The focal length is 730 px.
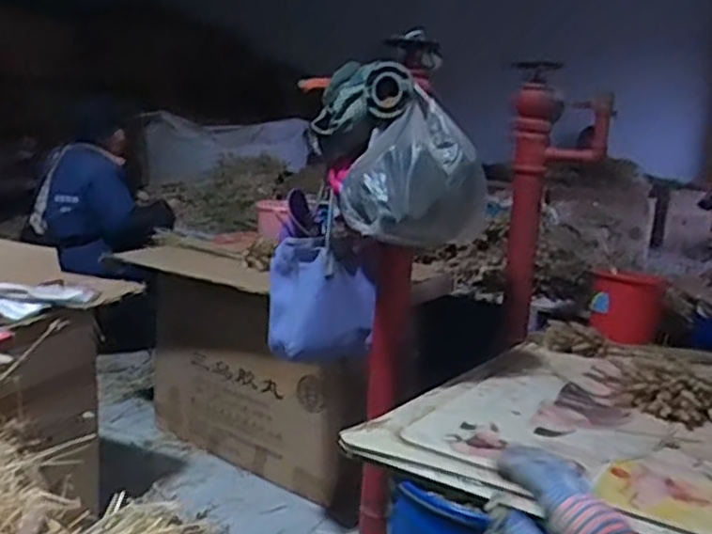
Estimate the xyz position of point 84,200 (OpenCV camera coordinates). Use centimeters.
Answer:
(-98.2, -23.9, 264.8)

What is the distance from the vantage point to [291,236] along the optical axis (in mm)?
1592

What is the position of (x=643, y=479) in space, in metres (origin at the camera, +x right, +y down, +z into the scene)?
(0.442, 0.325, 1.126)

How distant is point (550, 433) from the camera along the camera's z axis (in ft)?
4.290

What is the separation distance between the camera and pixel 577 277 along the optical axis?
2.341 metres

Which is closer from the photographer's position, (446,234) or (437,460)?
(437,460)

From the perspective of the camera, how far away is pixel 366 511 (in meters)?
1.649

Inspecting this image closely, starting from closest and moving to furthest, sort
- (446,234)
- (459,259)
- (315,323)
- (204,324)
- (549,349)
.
1. (446,234)
2. (315,323)
3. (549,349)
4. (204,324)
5. (459,259)

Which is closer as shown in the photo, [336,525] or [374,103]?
[374,103]

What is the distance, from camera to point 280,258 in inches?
63.02

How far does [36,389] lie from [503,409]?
1005 millimetres

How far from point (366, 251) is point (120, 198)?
1.413 metres

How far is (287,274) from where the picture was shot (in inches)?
62.90

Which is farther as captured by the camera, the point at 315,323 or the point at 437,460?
the point at 315,323

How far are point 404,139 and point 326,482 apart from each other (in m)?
0.974

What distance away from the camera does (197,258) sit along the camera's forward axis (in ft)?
7.368

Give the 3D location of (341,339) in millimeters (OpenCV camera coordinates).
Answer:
(-33, 164, 1649)

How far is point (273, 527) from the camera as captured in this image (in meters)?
1.895

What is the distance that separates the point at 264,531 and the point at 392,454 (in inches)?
33.98

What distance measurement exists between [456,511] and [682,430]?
539 millimetres

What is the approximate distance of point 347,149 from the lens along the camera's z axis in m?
1.557

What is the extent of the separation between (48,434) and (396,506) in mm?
870

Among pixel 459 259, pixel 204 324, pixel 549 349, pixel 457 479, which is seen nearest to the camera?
pixel 457 479
